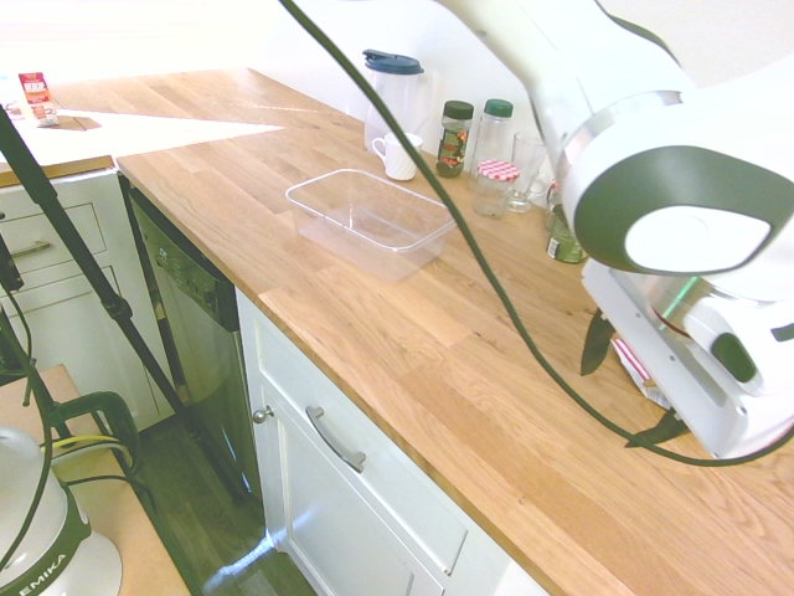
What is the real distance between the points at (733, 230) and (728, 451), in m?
0.181
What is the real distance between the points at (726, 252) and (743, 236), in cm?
1.2
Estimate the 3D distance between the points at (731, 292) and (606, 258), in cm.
9.5
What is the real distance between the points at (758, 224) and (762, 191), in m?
0.016
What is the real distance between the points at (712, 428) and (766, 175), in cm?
20.1
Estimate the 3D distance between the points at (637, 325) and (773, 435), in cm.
12.0
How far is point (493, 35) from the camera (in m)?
0.302
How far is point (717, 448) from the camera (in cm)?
35.3
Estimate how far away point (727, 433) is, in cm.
34.2
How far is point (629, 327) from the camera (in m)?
0.422
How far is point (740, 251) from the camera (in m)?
0.261
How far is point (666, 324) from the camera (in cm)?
36.4
